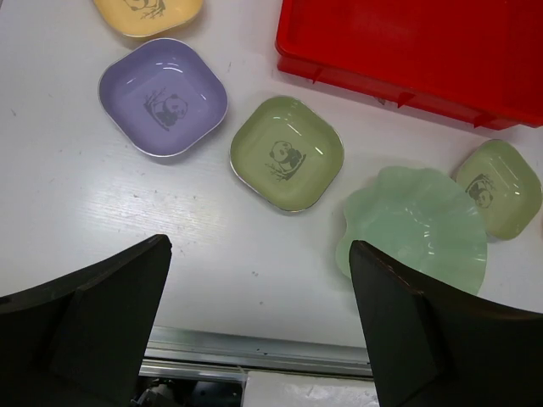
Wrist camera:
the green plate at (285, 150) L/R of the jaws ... Right
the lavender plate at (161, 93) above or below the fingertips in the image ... Above
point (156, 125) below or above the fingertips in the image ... Above
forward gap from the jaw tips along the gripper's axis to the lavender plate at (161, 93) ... 0.327 m
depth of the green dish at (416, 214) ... 0.517 m
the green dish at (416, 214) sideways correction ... 0.229 m right
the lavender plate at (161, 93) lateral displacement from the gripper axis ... 0.148 m left
